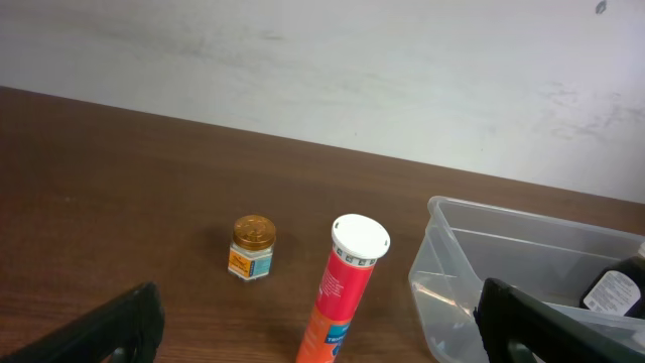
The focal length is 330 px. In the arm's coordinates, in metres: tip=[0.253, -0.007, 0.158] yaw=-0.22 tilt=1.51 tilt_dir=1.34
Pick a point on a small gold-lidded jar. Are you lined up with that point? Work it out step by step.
Small gold-lidded jar: at (254, 228)
Spot straight below the gripper: below the image
Offset right in the image ≈ -0.037 m
Offset up in the image ≈ 0.174 m
Image right, in the arm's axes = (cos(yaw), sin(yaw)) = (cos(-0.22), sin(-0.22)) = (0.976, -0.218)
Image up, in the arm's axes = (-sin(yaw), cos(yaw)) = (0.218, 0.976)
Move = offset right × image right + offset up × image up = -0.037 × (0.976, -0.218) + 0.174 × (0.218, 0.976) = (0.002, 0.178) m
Goal = tip + move = (0.253, -0.007) + (0.002, 0.178) = (0.255, 0.171) m
Distance to move = √(0.002² + 0.178²) = 0.178 m
Lined up (within 0.02 m)? 0.178 ≥ 0.02, so no
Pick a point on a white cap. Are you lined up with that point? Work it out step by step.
White cap: at (361, 237)
Spot straight below the gripper: below the image
Offset right in the image ≈ 0.030 m
Offset up in the image ≈ 0.076 m
Image right, in the arm's axes = (cos(yaw), sin(yaw)) = (cos(-0.22), sin(-0.22)) = (0.976, -0.218)
Image up, in the arm's axes = (-sin(yaw), cos(yaw)) = (0.218, 0.976)
Move = offset right × image right + offset up × image up = 0.030 × (0.976, -0.218) + 0.076 × (0.218, 0.976) = (0.046, 0.068) m
Goal = tip + move = (0.253, -0.007) + (0.046, 0.068) = (0.299, 0.061) m
Distance to move = √(0.046² + 0.068²) = 0.082 m
Lined up (within 0.02 m)? 0.082 ≥ 0.02, so no
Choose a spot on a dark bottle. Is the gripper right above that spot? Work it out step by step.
Dark bottle: at (615, 295)
Spot straight below the gripper: below the image
Offset right in the image ≈ 0.345 m
Offset up in the image ≈ 0.175 m
Image right, in the arm's axes = (cos(yaw), sin(yaw)) = (cos(-0.22), sin(-0.22)) = (0.976, -0.218)
Image up, in the arm's axes = (-sin(yaw), cos(yaw)) = (0.218, 0.976)
Move = offset right × image right + offset up × image up = 0.345 × (0.976, -0.218) + 0.175 × (0.218, 0.976) = (0.375, 0.096) m
Goal = tip + move = (0.253, -0.007) + (0.375, 0.096) = (0.628, 0.089) m
Distance to move = √(0.375² + 0.096²) = 0.387 m
Lined up (within 0.02 m)? 0.387 ≥ 0.02, so no
